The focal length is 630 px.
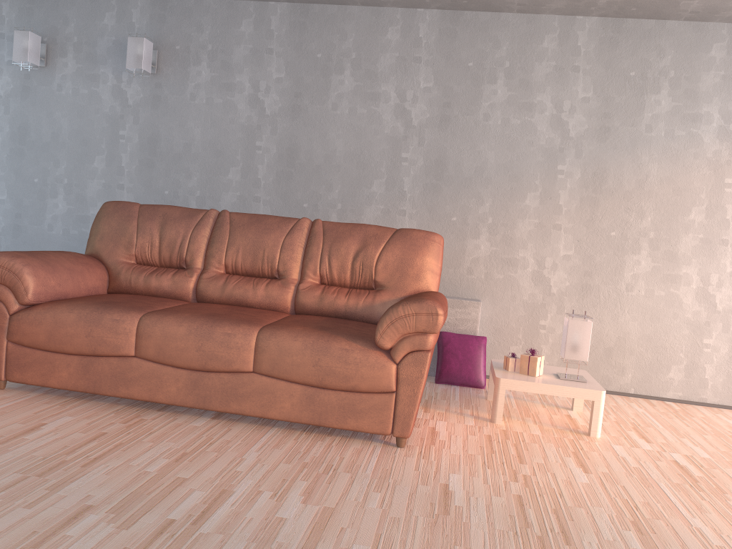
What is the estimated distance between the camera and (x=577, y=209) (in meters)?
4.24

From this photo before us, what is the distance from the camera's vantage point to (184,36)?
4577 mm

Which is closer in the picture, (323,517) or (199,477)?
(323,517)

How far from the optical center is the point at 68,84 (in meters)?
4.73

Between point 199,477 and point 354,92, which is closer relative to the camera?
point 199,477

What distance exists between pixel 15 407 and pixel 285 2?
124 inches

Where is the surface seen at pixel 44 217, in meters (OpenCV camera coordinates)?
(-2.44, -0.43, 4.81)

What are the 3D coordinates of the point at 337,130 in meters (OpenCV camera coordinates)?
(-0.20, -1.01, 4.45)

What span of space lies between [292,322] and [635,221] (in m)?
2.51

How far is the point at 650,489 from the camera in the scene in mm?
2538

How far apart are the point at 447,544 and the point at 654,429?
2.03m

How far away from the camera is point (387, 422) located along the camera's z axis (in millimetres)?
2718

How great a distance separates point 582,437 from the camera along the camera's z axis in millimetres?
3177

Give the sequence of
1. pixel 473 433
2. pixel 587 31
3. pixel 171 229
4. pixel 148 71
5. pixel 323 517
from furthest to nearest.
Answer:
pixel 148 71 → pixel 587 31 → pixel 171 229 → pixel 473 433 → pixel 323 517

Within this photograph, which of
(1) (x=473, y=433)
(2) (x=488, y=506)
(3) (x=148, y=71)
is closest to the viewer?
(2) (x=488, y=506)

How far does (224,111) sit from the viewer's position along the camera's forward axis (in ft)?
15.0

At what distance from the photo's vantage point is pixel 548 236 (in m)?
4.27

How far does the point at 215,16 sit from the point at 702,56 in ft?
10.8

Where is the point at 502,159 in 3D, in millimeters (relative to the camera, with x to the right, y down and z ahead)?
(927, -782, 4293)

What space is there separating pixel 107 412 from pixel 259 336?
76 centimetres

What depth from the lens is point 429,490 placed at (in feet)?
7.57

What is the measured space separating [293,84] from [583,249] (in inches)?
90.7

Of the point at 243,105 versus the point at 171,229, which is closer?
the point at 171,229
